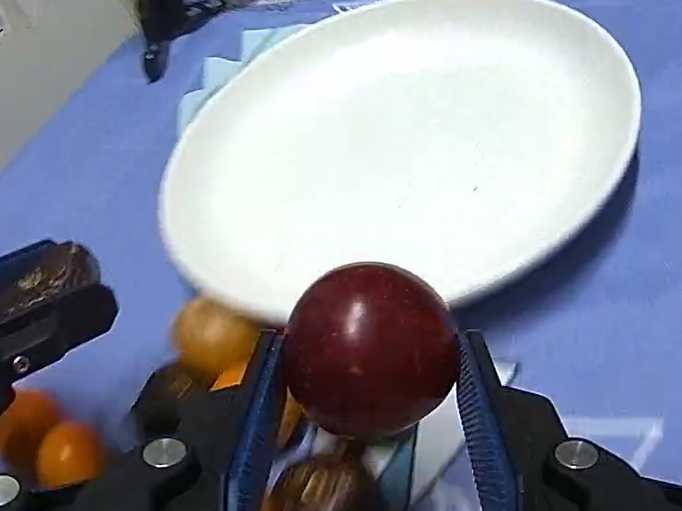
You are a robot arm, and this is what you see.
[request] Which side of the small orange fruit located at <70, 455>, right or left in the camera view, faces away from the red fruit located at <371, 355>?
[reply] left
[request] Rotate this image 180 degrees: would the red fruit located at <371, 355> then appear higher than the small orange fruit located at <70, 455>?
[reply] no
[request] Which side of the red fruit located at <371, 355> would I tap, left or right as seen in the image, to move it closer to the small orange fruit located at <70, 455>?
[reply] right
